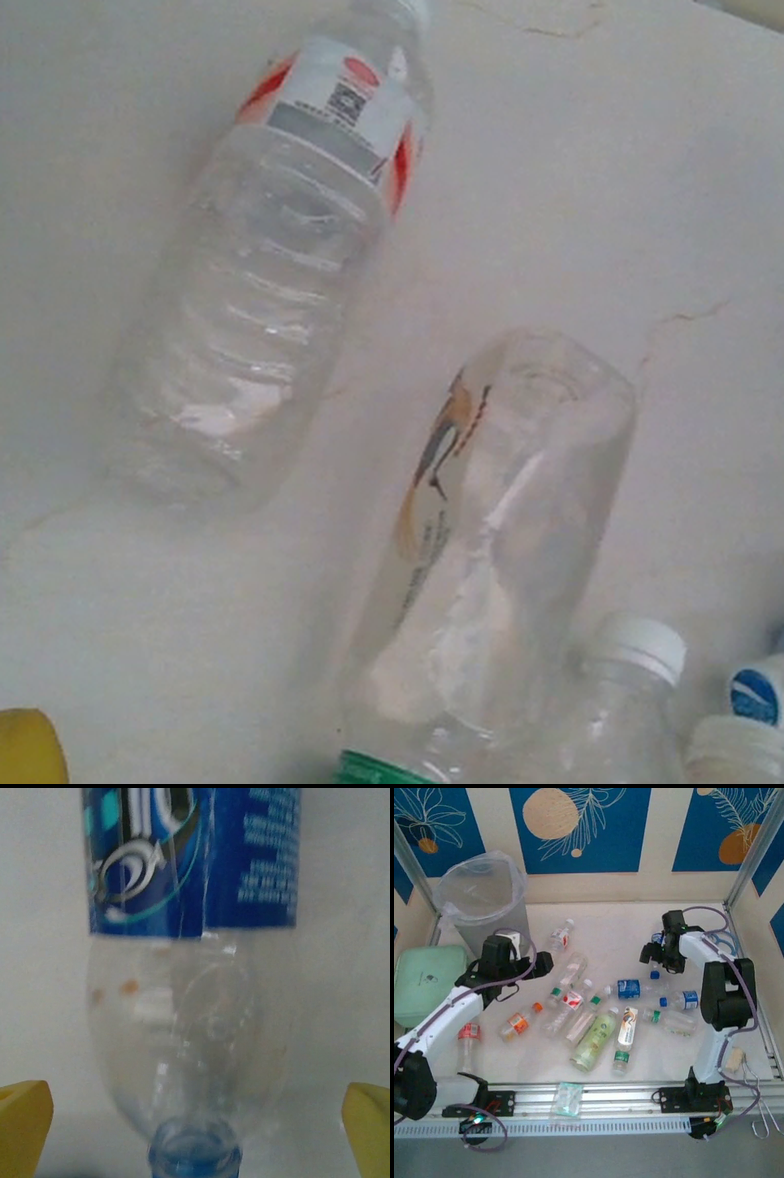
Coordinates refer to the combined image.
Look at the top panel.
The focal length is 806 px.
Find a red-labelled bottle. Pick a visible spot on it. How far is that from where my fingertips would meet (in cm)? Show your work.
Where the fingertips would meet: at (462, 748), depth ~ 9.4 cm
Red-labelled bottle: at (274, 247), depth ~ 23.9 cm
Ahead = object depth - fingertip depth = 23.9 - 9.4 = 14.5 cm
Right of the fingertips ~ -5.3 cm
Down from the fingertips ~ -9.5 cm
Total distance = sqrt(ahead**2 + right**2 + down**2) = sqrt(14.5**2 + (-5.3)**2 + (-9.5)**2) = 18.1 cm
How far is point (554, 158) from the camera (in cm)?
39.7
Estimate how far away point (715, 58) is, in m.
0.49
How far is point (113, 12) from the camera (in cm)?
31.0
